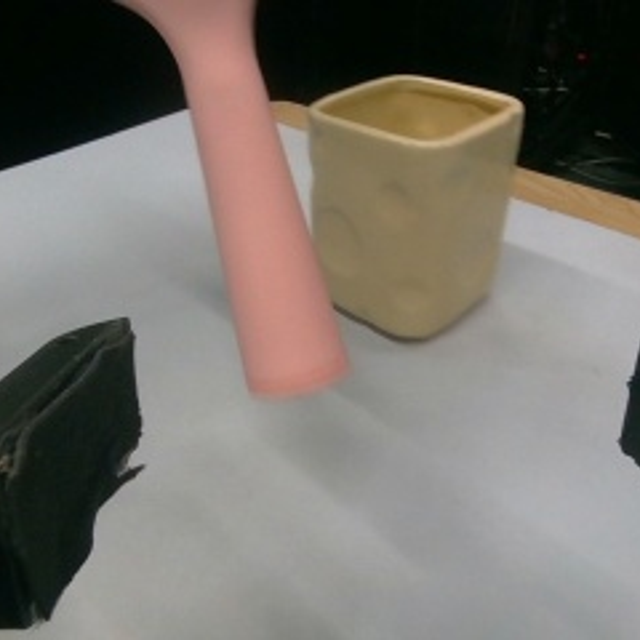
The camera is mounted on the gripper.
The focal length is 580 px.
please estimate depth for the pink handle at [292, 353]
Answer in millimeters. The camera is 149 mm from the pink handle at [292, 353].
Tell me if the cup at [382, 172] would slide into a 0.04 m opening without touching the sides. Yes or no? No
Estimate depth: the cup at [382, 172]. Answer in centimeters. It's 25.2 cm away.
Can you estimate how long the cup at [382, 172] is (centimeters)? It's about 14.0 cm long.
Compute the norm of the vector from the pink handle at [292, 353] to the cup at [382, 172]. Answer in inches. Straight line: 5.1 in.
